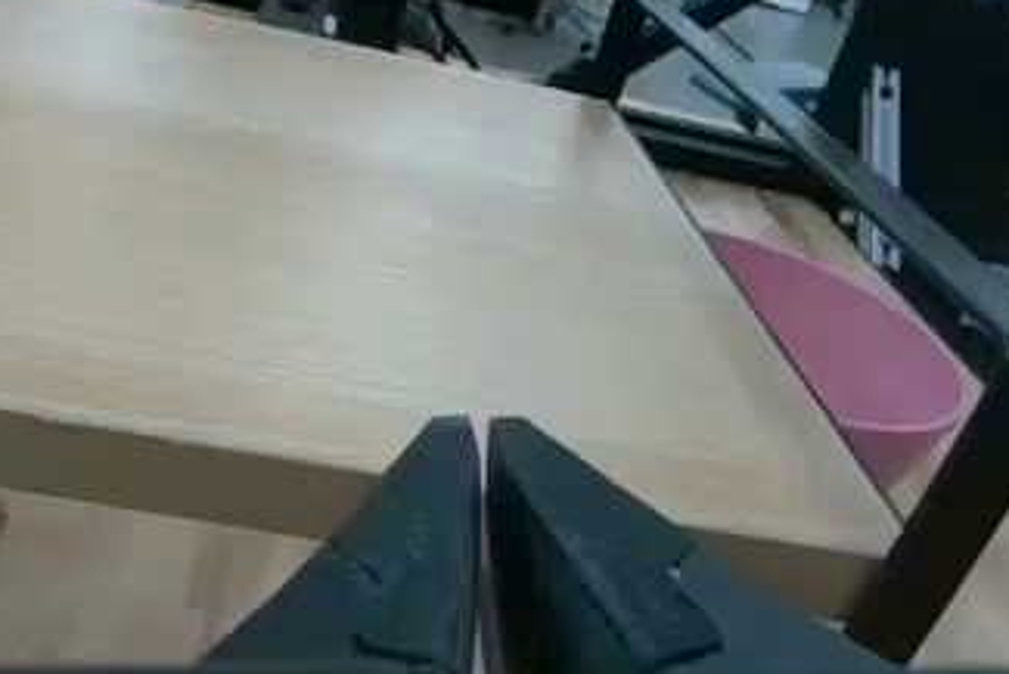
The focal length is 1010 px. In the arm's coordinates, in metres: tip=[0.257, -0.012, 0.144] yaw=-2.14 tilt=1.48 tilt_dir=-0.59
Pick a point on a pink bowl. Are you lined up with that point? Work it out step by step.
Pink bowl: at (873, 364)
Where the gripper would land if lowered straight down: (442, 586)
Offset right in the image ≈ 0.216 m
Offset up in the image ≈ 0.270 m
Image right, in the arm's axes = (cos(yaw), sin(yaw)) = (cos(-2.14), sin(-2.14)) = (-0.539, -0.842)
Image up, in the arm's axes = (-sin(yaw), cos(yaw)) = (0.842, -0.539)
Move = offset right * image right + offset up * image up = 0.216 * (-0.539, -0.842) + 0.270 * (0.842, -0.539) = (0.111, -0.327) m
Target = tip + move = (0.257, -0.012) + (0.111, -0.327) = (0.368, -0.339) m
Length of the move = sqrt(0.111^2 + (-0.327)^2) = 0.345 m
Lined up (within 0.02 m)? 0.345 >= 0.02, so no
